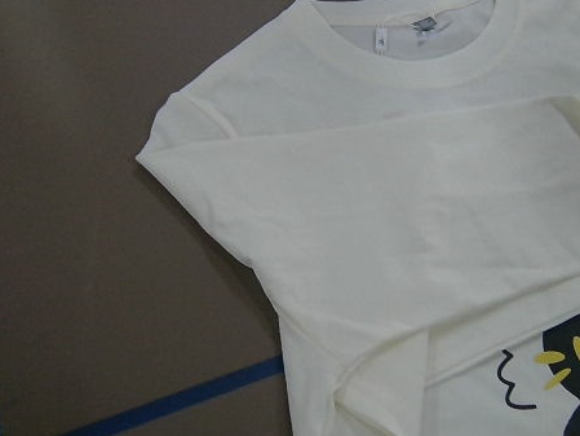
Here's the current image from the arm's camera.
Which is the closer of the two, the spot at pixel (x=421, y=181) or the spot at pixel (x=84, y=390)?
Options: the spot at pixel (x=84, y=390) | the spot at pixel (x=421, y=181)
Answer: the spot at pixel (x=84, y=390)
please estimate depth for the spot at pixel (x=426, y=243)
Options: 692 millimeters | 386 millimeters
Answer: 386 millimeters
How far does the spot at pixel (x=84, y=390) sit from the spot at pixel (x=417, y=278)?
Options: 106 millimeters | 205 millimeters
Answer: 205 millimeters
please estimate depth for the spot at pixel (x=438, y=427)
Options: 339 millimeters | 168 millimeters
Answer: 339 millimeters
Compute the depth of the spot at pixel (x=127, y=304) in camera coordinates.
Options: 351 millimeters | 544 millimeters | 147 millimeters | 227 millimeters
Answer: 351 millimeters
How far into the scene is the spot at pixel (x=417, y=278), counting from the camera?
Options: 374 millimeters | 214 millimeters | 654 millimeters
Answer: 374 millimeters
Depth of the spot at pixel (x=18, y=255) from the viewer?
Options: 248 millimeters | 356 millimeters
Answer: 356 millimeters
